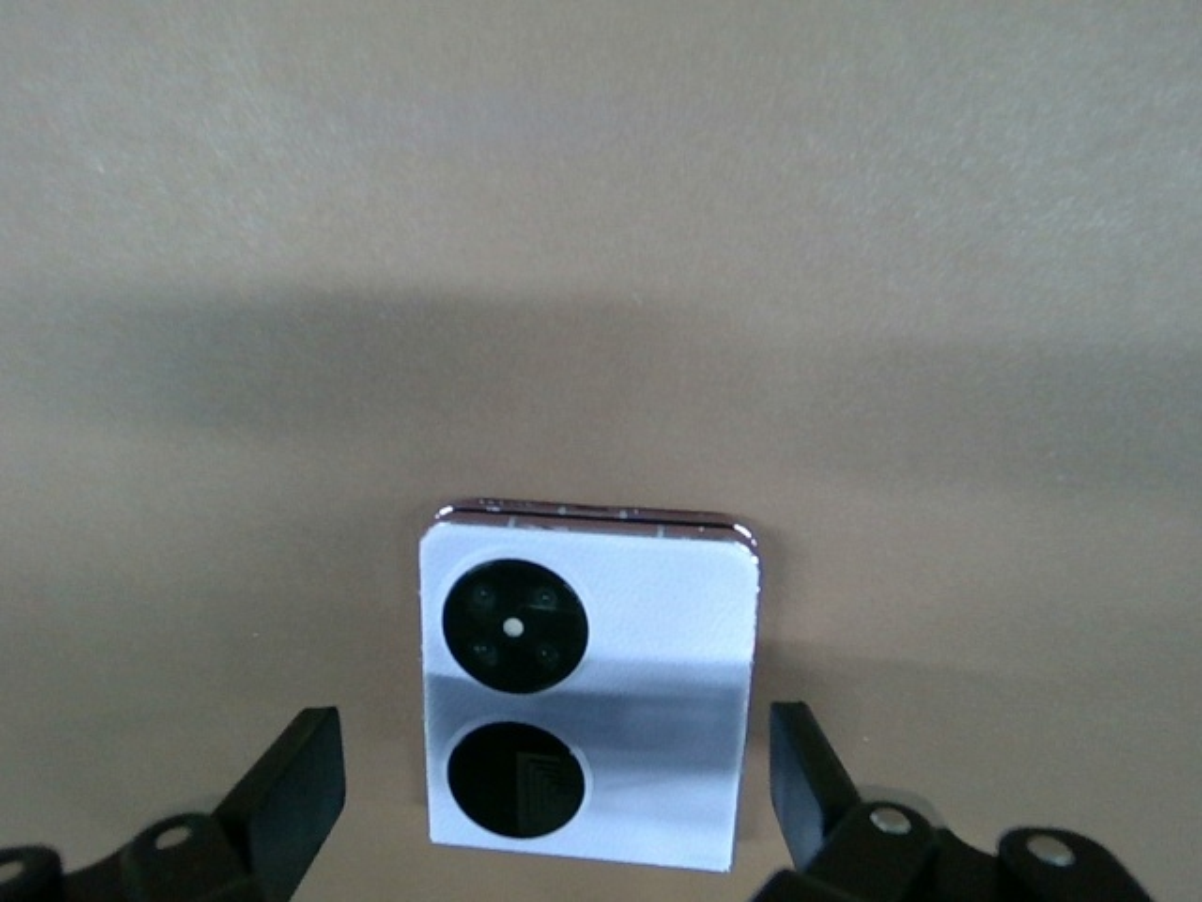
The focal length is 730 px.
**Question:** Distance of the phone from the lens? (in centimeters) No need to be exact. Don't use digits.
**Answer:** Fifteen centimetres.

**Question:** In the real world, how wide is the phone? (in centimeters) No need to be exact. Don't use digits.
**Answer:** Seven centimetres.

